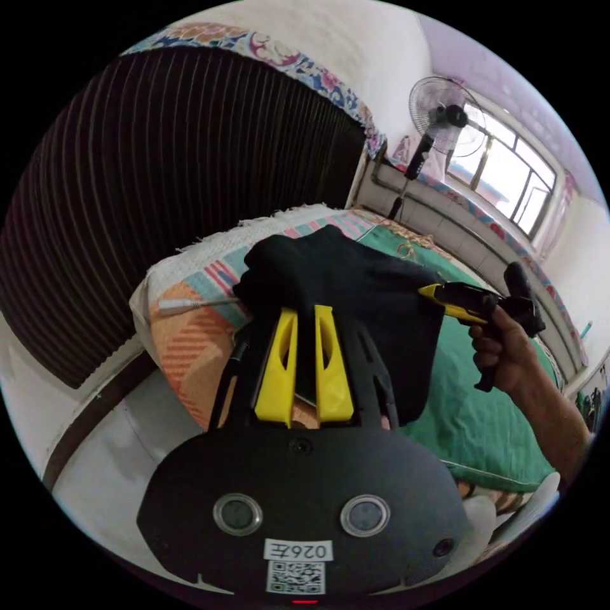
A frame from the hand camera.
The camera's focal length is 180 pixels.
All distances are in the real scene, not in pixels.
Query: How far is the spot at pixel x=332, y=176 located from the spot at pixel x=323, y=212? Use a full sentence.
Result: The distance from the spot at pixel x=332, y=176 to the spot at pixel x=323, y=212 is 11in.
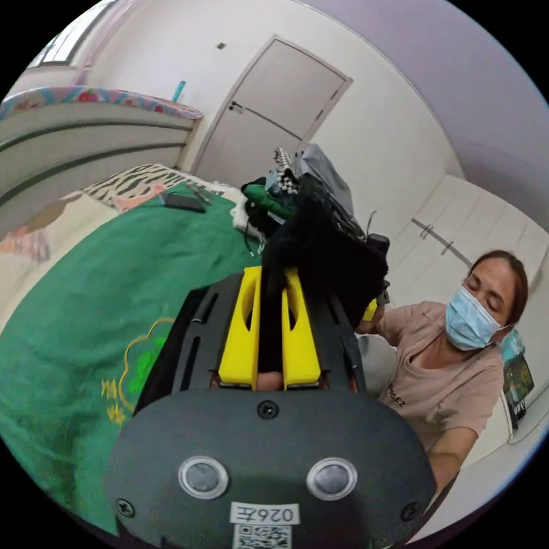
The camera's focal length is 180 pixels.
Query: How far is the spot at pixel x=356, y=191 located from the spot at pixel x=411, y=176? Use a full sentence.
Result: The distance from the spot at pixel x=356, y=191 to the spot at pixel x=411, y=176 is 39in.
